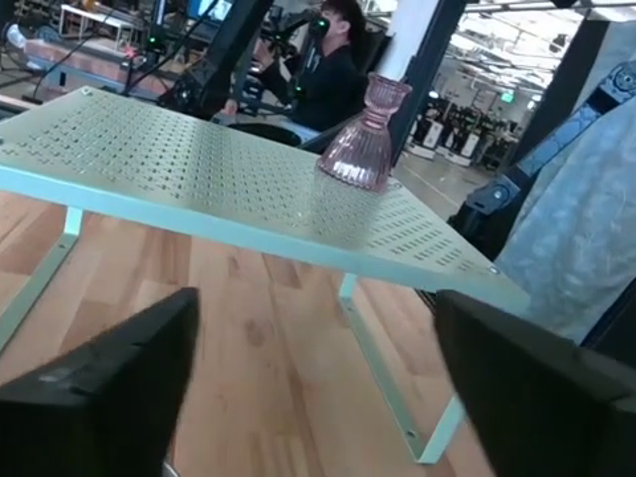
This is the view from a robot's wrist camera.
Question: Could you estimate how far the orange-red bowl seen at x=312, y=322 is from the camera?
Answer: I don't see the orange-red bowl anywhere in the frame.

